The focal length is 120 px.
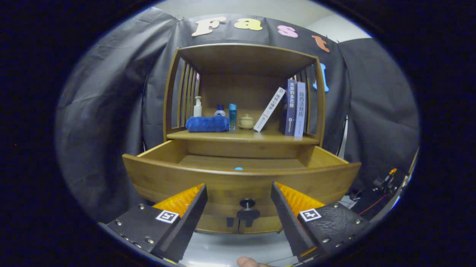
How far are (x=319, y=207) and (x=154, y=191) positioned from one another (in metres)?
0.266

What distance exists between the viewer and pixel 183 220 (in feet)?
0.205

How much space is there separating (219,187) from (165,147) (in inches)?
10.20

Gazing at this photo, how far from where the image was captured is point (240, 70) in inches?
24.31

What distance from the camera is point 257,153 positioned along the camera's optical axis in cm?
51.5

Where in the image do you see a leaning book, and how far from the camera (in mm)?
(270, 109), 537 mm

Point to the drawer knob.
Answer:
[247, 209]

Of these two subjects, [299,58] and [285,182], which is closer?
[285,182]

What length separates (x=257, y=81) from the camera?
687 mm

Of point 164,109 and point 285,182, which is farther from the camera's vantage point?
point 164,109

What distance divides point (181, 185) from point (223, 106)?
1.857 ft

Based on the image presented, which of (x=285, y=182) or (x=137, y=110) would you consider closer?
(x=285, y=182)

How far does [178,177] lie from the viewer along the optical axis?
17.0 cm

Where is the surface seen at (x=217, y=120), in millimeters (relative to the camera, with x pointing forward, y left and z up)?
(487, 80, 56)

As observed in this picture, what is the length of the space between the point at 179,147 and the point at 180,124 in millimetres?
135

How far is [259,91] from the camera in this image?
69.7 centimetres

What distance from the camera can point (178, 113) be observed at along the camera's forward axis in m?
0.460

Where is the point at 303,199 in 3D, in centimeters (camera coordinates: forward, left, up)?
(9.2, -6.4, -7.2)

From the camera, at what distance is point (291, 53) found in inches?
14.04
